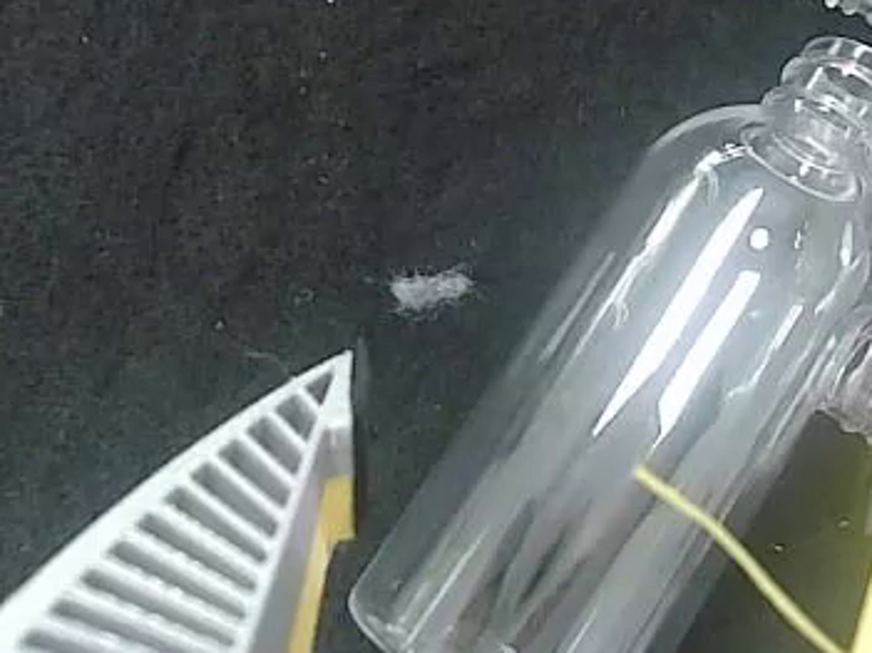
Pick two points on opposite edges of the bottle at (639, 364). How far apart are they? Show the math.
Real span ~ 4.0 cm
Opposite edges: (546, 305), (785, 457)
Span in the image = sqrt((785 - 546)**2 + (457 - 305)**2) = 283 px
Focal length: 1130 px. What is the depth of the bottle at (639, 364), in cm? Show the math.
Distance from the camera = focal length * real span / span in the image = 1130 * 4.0 / 283 = 16.0 cm
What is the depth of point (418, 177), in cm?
18.6
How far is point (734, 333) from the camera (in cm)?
15.1
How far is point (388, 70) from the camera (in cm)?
18.8
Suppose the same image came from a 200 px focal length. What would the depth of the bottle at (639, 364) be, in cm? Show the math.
Distance from the camera = focal length * real span / span in the image = 200 * 4.0 / 283 = 2.8 cm
